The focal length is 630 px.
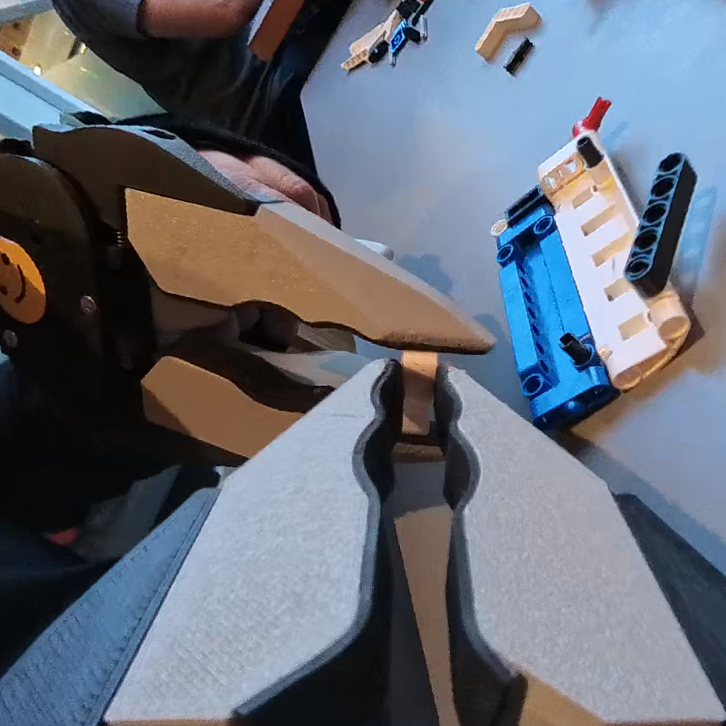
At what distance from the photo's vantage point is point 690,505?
127mm

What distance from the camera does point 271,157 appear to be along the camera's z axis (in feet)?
0.78

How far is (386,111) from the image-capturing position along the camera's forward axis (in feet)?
1.61

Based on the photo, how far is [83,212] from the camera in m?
0.18

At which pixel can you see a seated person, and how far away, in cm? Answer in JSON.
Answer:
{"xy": [172, 23], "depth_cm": 135.5}

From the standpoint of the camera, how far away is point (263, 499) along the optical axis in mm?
94

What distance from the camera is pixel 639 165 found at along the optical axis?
0.20m

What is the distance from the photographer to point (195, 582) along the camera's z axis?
7.9 cm

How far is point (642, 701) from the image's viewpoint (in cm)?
6.0
